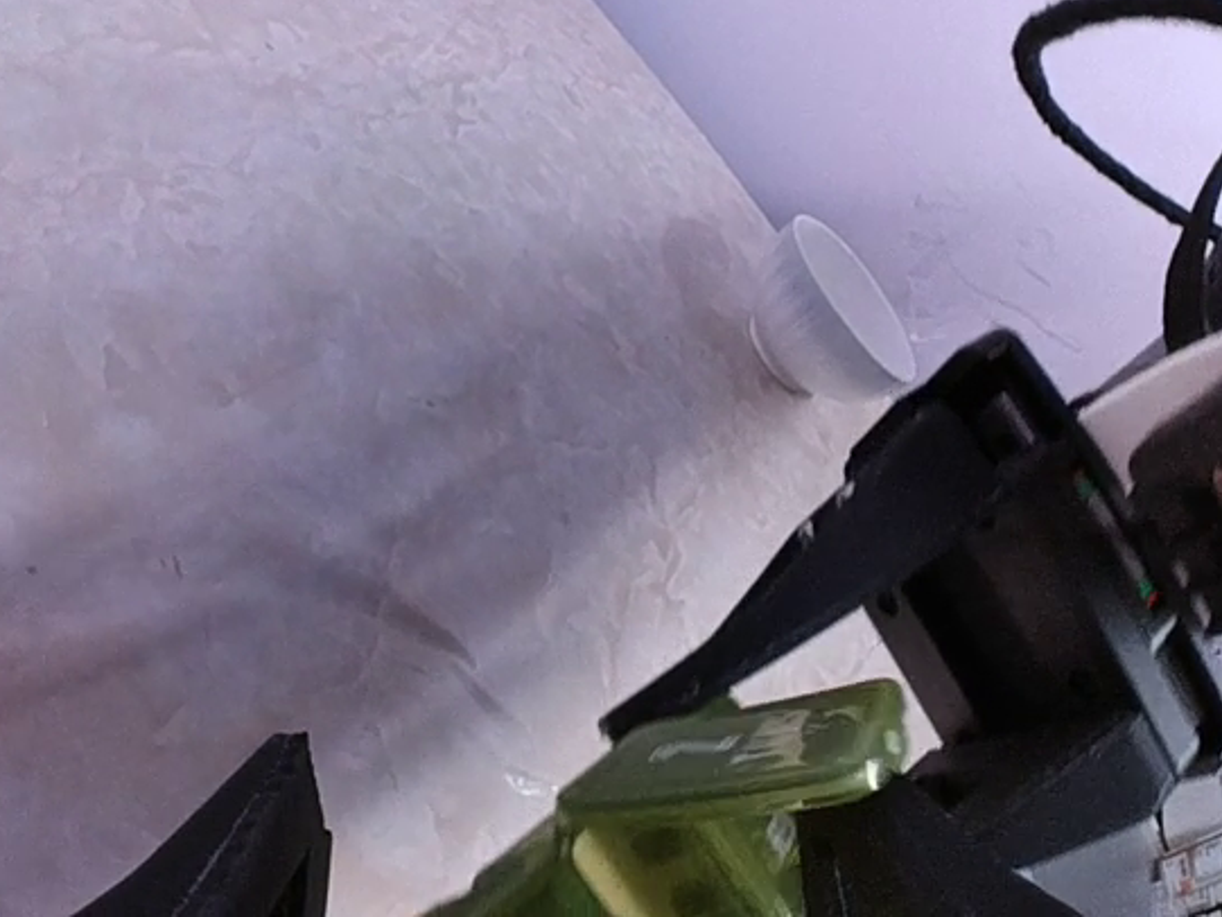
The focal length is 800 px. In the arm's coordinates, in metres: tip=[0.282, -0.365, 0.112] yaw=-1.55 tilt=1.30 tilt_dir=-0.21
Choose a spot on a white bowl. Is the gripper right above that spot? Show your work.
White bowl: pixel (827, 335)
Spot straight below the gripper: (271, 846)
Error right in the picture ≈ 0.229 m
Error up in the picture ≈ 0.267 m
Picture right, in the arm's axes = (cos(yaw), sin(yaw)) = (cos(-1.55), sin(-1.55)) = (0.021, -1.000)
Picture up, in the arm's axes = (-sin(yaw), cos(yaw)) = (1.000, 0.021)
Move = error right * picture right + error up * picture up = 0.229 * (0.021, -1.000) + 0.267 * (1.000, 0.021) = (0.272, -0.223) m
Goal = tip + move = (0.282, -0.365) + (0.272, -0.223) = (0.554, -0.588) m
Distance to move = sqrt(0.272^2 + (-0.223)^2) = 0.352 m
Lined up (within 0.02 m)? 0.352 >= 0.02, so no
